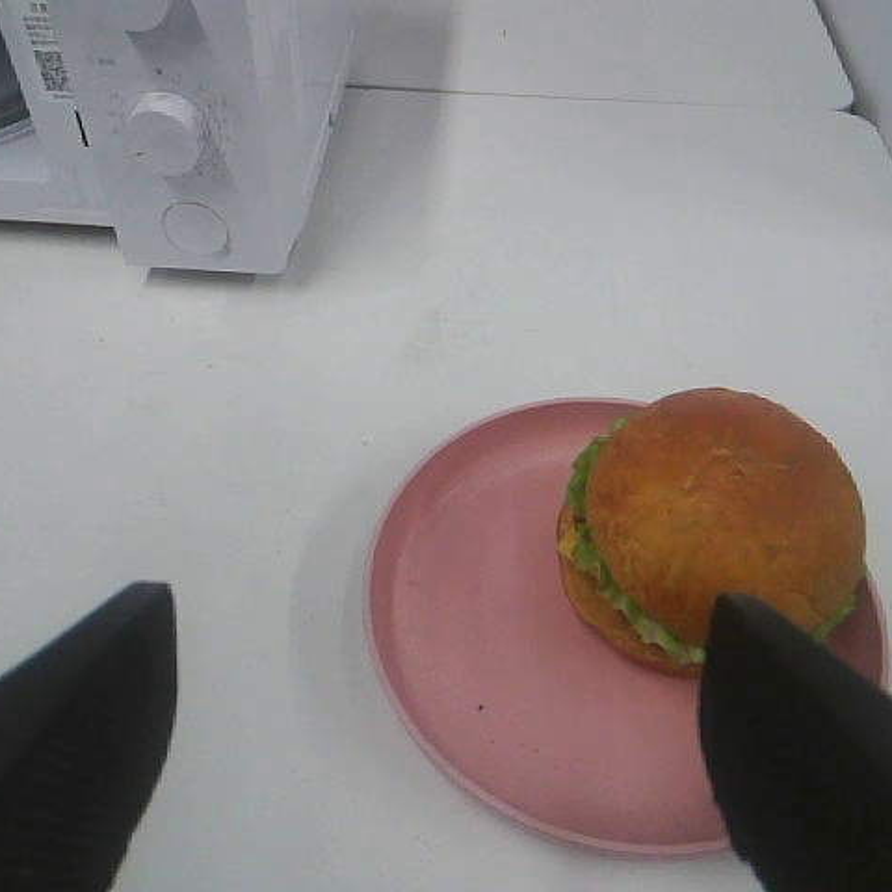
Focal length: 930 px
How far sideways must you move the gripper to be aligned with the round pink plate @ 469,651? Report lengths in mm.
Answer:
12 mm right.
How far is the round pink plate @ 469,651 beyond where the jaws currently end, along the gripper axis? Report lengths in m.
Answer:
0.219 m.
